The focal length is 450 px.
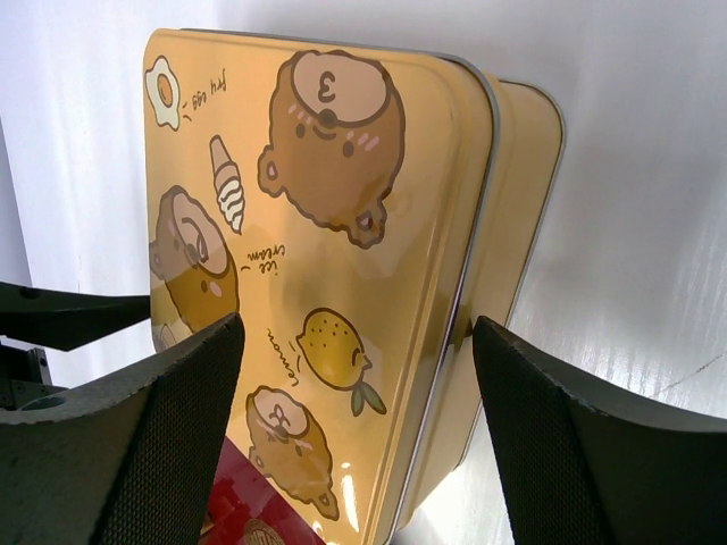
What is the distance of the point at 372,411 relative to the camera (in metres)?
0.144

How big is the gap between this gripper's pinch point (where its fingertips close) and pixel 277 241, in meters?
0.041

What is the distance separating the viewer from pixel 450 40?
0.169 meters

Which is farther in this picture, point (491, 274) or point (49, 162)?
point (49, 162)

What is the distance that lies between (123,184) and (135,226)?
37 millimetres

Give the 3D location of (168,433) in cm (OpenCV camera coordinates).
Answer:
(-4.1, 3.3, 9.1)

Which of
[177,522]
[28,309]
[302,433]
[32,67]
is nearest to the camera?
[177,522]

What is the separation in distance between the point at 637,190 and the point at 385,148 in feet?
0.276

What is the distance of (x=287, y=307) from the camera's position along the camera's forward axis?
0.162 metres

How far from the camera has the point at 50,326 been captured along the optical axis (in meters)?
0.241

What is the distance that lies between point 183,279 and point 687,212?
7.98 inches

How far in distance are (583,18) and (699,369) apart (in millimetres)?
117

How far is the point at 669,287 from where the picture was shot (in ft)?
0.460

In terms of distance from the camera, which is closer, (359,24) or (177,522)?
(177,522)

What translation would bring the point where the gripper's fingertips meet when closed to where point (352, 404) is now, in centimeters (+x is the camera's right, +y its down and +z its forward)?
(-0.1, 2.7, 0.0)

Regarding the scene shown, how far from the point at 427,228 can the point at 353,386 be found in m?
0.061

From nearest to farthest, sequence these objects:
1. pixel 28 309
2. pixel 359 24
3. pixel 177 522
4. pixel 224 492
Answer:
pixel 177 522 → pixel 359 24 → pixel 28 309 → pixel 224 492

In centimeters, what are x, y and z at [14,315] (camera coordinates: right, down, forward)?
(-17.5, 2.1, 22.0)

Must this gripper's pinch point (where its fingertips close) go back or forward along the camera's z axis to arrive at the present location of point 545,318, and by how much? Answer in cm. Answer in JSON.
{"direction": "forward", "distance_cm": 1.9}

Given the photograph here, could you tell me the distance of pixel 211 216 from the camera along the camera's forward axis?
0.184m

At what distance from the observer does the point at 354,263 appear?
136mm

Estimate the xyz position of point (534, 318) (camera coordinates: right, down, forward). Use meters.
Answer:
(0.065, 0.018, 0.171)

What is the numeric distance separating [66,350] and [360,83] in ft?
0.827

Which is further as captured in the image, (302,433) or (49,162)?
(49,162)

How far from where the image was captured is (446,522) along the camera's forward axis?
22.2cm

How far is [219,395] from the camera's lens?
123 millimetres

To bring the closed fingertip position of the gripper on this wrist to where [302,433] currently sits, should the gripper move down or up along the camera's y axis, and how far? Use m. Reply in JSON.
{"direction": "down", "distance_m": 0.045}
